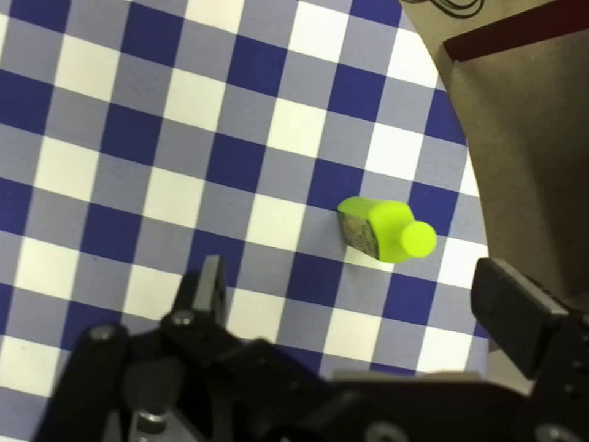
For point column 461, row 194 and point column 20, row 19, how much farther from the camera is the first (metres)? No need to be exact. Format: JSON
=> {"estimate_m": 0.08}
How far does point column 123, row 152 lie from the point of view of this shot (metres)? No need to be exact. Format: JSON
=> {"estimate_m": 0.36}
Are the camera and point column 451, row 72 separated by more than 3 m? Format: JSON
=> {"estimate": false}
